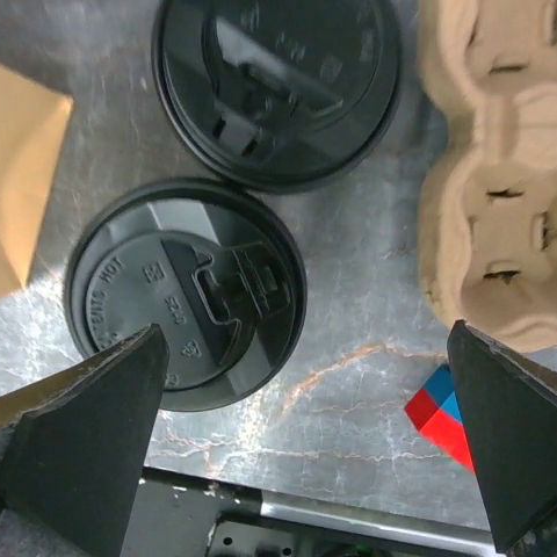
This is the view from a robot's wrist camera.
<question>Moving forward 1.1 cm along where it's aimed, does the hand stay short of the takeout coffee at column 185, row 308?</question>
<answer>Yes</answer>
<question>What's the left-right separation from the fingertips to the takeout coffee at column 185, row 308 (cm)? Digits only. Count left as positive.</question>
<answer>4.4</answer>
